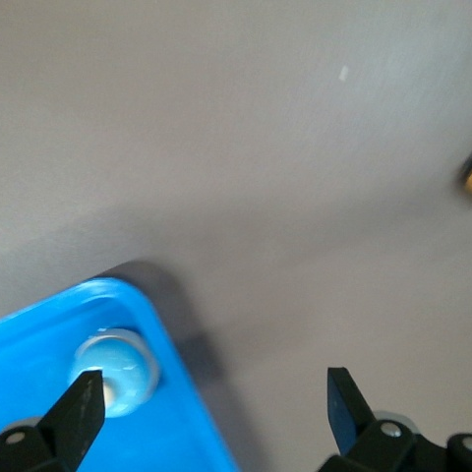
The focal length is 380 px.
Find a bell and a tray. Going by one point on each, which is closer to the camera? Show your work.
Bell: at (115, 369), depth: about 26.7 cm
Tray: at (12, 365), depth: about 30.5 cm
Comparison: 26.7 < 30.5
Closer to the camera: bell
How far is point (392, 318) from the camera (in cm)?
28.6
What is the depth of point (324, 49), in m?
0.254
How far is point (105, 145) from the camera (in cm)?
27.3
